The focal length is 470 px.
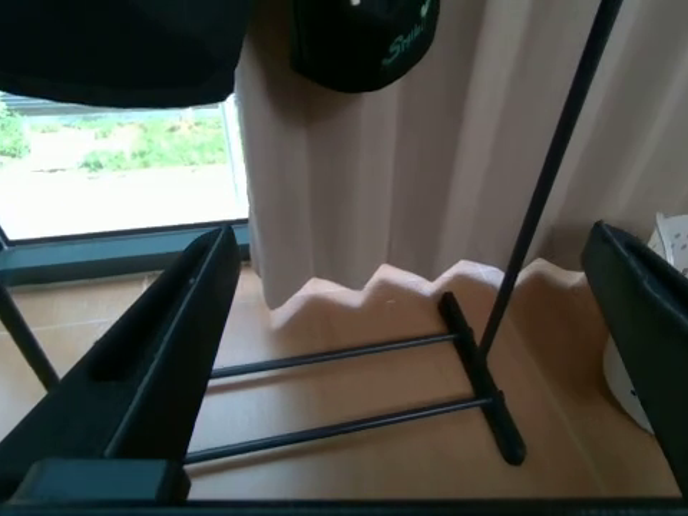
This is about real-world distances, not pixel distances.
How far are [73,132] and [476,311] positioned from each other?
3.398ft

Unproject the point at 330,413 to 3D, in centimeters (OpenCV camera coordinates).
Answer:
(-2.6, 31.9, 95.7)

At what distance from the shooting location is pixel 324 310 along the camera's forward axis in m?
1.17

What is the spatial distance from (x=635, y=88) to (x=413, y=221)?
19.77 inches

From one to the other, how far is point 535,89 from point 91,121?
3.092 feet

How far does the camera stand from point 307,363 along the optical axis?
104.8 centimetres

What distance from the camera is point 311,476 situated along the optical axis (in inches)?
33.58

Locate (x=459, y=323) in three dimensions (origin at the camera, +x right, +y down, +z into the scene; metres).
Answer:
(0.284, 0.160, 1.121)

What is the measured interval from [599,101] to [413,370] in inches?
26.61

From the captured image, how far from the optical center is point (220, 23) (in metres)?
0.49

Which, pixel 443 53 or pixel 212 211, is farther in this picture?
pixel 212 211

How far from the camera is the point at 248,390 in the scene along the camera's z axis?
1.00m

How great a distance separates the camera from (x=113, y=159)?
1.13m

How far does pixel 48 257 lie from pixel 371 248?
31.96 inches

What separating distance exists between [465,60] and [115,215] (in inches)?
36.32

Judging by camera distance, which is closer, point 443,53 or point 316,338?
point 443,53

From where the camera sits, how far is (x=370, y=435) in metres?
0.92

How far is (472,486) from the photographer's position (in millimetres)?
839

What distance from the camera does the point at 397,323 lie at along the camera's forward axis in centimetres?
115.2

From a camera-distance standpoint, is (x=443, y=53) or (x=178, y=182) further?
(x=178, y=182)

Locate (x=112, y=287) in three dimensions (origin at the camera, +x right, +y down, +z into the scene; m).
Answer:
(-0.580, 0.075, 1.217)
